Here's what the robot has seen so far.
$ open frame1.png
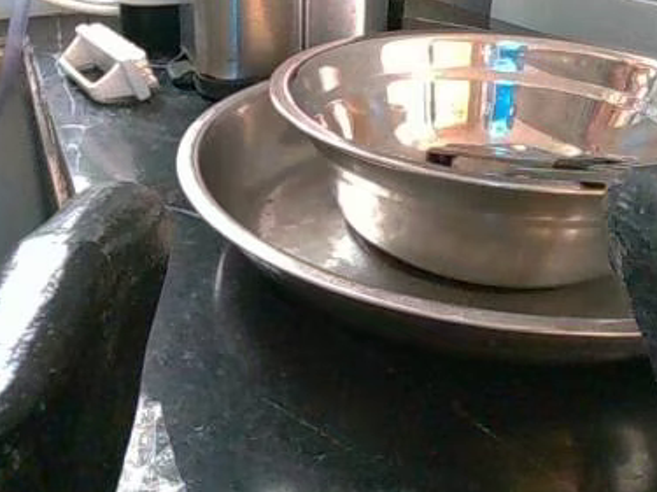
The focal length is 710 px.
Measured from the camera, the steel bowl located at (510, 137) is 25.7 centimetres away.
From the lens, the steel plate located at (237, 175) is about 23.5 centimetres away.
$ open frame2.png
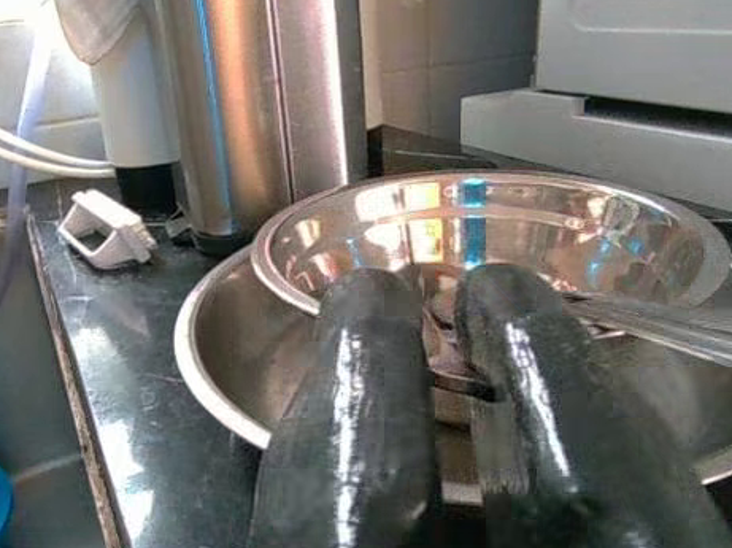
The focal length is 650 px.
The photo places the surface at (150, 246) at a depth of 34.3 centimetres.
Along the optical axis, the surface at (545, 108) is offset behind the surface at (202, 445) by 30.8 centimetres.
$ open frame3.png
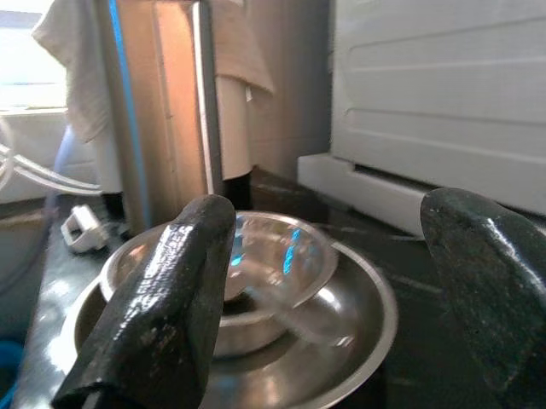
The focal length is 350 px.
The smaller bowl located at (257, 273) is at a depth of 24.7 centimetres.
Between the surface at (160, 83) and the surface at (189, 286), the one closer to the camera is the surface at (189, 286).
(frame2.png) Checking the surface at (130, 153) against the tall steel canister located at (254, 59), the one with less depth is the tall steel canister located at (254, 59).
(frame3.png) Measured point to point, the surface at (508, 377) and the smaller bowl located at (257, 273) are 19.3 centimetres apart.
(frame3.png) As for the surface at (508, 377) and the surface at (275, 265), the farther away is the surface at (275, 265).
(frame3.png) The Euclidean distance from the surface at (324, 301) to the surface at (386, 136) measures 28.0 centimetres.
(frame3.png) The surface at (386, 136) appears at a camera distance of 43.1 centimetres.
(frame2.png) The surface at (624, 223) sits 23.2 centimetres from the camera.
